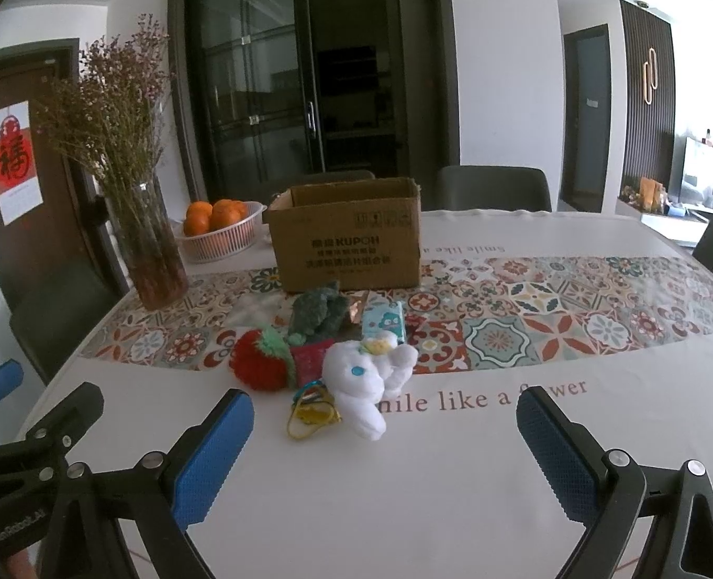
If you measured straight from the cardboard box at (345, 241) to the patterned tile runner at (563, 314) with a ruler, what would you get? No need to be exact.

As the crow flies, the cardboard box at (345, 241) to the patterned tile runner at (563, 314) is 35cm.

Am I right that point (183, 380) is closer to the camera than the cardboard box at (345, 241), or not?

yes

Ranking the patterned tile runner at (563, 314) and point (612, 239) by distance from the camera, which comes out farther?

Comparing how far the patterned tile runner at (563, 314) and point (612, 239) are from the camera, the farther is point (612, 239).

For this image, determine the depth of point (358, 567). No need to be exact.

The camera is separated from point (358, 567) by 19cm.

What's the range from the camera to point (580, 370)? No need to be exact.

The depth of point (580, 370) is 32cm.

